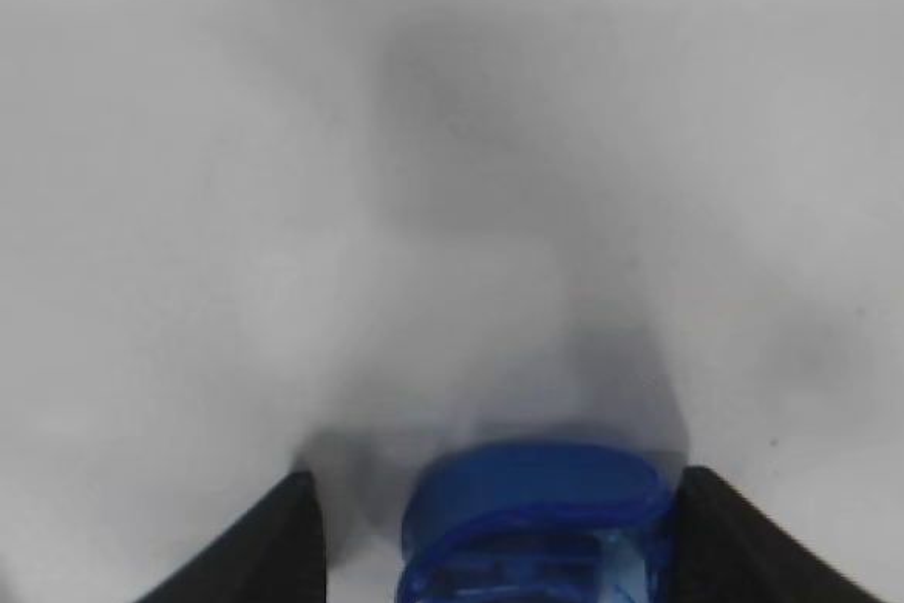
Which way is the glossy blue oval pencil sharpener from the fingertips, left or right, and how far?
right: 0.6 cm

